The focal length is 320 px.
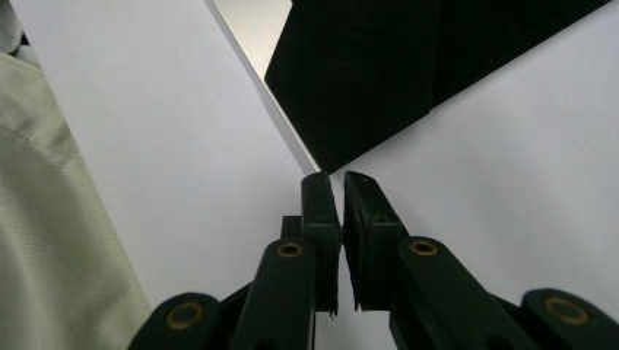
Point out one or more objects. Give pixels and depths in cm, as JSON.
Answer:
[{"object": "pale sleeve", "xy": [50, 219], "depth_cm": 17.1}]

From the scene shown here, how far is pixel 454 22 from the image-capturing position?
0.429 ft

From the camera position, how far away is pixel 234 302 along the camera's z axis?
0.06 m

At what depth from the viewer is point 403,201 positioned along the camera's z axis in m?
0.13

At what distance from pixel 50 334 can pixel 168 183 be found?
0.12 meters

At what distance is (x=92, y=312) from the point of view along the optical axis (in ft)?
0.59

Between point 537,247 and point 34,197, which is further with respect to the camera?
point 34,197

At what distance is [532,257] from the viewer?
0.412 ft

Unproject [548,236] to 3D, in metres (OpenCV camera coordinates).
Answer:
(0.095, 0.025, 0.126)

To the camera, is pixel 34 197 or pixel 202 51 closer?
pixel 202 51

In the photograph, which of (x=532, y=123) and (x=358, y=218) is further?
(x=532, y=123)

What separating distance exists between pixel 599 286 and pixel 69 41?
9.87 inches

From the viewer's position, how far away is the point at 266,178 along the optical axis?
0.14m

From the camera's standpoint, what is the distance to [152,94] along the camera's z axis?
0.468 ft

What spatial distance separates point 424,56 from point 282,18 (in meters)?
0.06

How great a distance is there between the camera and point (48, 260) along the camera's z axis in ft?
0.55

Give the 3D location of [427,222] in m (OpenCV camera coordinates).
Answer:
(0.048, 0.020, 0.130)

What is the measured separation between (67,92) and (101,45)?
27 mm
